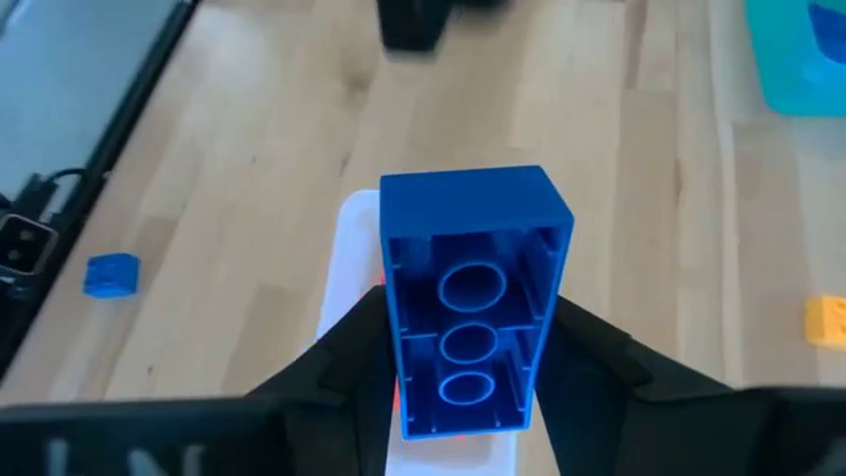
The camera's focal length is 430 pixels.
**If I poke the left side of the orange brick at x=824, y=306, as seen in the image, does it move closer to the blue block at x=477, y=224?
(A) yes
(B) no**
B

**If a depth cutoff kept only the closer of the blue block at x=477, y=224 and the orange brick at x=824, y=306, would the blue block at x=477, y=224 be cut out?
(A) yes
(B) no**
B

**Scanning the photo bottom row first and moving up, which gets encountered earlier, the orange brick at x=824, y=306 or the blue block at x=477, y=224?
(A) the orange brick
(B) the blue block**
A

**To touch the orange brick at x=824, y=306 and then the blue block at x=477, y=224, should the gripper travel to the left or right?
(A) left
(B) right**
A

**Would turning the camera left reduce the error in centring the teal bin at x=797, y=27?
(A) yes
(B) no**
B

